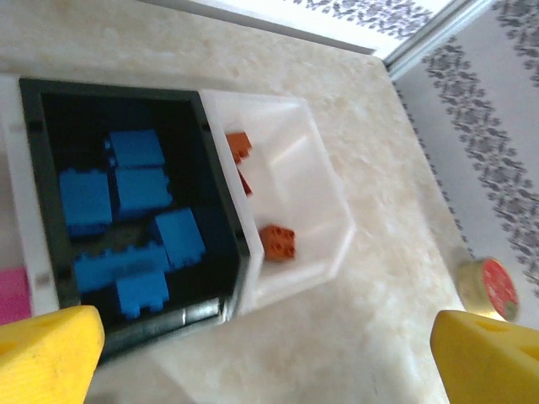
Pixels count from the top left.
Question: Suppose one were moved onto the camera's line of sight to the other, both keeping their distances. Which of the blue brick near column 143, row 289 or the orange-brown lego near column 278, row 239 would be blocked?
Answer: the orange-brown lego

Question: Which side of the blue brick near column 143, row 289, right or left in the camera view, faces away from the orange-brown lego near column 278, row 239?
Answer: left

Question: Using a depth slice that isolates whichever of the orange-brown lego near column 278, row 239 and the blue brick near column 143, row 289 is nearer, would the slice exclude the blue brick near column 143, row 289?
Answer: no

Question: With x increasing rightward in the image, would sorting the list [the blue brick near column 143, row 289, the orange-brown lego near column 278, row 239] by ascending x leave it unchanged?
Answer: yes

